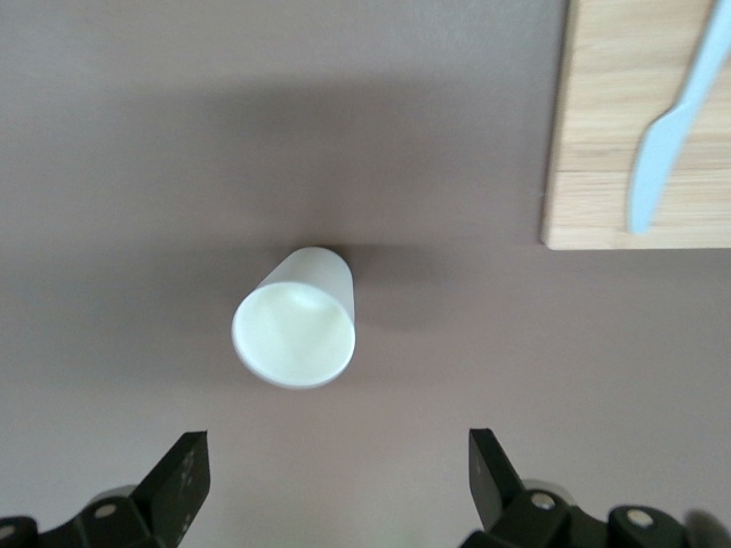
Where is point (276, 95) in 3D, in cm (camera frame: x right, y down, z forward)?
(-6.0, -11.8, 28.7)

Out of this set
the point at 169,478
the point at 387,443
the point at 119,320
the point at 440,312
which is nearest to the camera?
the point at 169,478

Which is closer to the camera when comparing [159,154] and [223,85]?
[223,85]

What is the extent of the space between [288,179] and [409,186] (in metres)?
0.085

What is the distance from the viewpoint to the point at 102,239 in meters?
0.343

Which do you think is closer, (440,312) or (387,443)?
(440,312)

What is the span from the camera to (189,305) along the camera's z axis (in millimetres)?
364

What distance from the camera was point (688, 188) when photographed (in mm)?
286

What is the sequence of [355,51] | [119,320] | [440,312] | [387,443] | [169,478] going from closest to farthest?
1. [169,478]
2. [355,51]
3. [440,312]
4. [119,320]
5. [387,443]

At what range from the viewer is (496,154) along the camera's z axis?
29.4 centimetres

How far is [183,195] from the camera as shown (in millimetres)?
322

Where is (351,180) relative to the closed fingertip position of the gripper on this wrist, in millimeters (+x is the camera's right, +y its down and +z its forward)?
(-1, -126, 145)

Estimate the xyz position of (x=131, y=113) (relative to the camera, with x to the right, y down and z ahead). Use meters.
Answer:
(-0.161, -0.111, 0.298)

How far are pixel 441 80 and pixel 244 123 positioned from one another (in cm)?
13.2

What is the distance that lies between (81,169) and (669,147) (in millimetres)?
401

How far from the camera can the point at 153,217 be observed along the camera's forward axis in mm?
331

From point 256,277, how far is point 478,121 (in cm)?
19.9

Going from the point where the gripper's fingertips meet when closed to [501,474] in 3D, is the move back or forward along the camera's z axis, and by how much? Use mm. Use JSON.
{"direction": "back", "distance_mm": 47}

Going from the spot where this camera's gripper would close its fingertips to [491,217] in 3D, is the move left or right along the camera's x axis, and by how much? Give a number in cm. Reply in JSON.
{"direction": "right", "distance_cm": 9.8}

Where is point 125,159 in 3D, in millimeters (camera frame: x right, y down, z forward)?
(-173, -83, 313)

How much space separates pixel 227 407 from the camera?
410mm

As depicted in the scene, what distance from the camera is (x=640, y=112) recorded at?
0.882 feet

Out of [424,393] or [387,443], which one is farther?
[387,443]

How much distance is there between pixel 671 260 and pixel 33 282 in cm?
50.1

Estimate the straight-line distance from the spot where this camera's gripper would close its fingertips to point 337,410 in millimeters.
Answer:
247

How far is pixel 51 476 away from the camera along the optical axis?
1.558ft

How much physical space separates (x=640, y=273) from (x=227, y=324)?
0.324m
